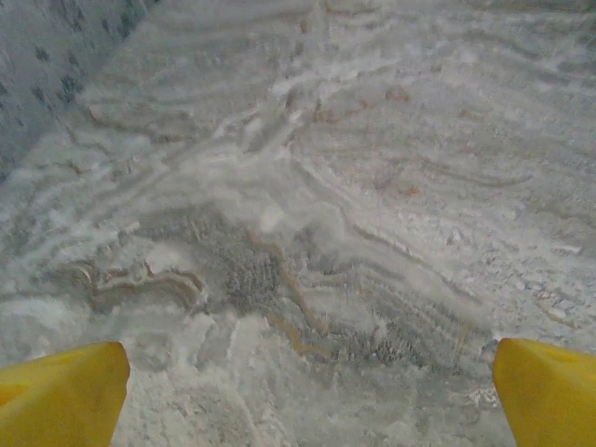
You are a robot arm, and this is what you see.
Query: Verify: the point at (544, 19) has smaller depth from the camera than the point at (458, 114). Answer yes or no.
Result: no
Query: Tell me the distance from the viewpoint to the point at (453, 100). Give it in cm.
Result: Approximately 20.6 cm.
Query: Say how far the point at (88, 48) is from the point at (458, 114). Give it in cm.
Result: It comes to 35.4 cm.
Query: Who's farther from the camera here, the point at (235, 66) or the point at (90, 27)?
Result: The point at (90, 27) is further away.
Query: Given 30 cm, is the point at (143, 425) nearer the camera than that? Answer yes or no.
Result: yes
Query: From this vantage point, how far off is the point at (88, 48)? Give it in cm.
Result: The depth is 35.6 cm.
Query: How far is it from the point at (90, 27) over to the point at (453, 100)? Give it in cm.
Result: They're about 35.2 cm apart.
